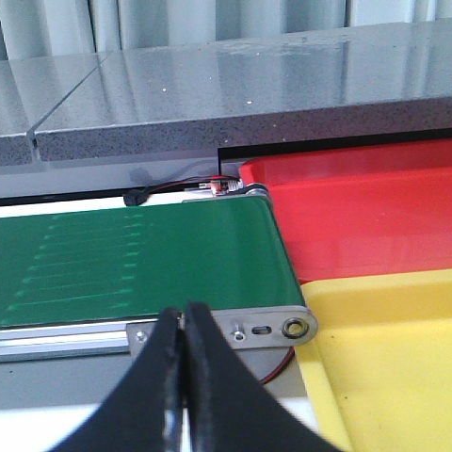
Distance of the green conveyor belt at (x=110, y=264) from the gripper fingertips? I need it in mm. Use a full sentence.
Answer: Measured from the fingertips, the green conveyor belt at (x=110, y=264) is 231 millimetres away.
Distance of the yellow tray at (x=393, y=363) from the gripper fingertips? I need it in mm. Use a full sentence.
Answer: Measured from the fingertips, the yellow tray at (x=393, y=363) is 257 millimetres away.
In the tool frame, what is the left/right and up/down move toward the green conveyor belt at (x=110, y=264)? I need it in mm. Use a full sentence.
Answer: To center the green conveyor belt at (x=110, y=264) on the tool axis, the gripper moves 56 millimetres to the left and 83 millimetres down.
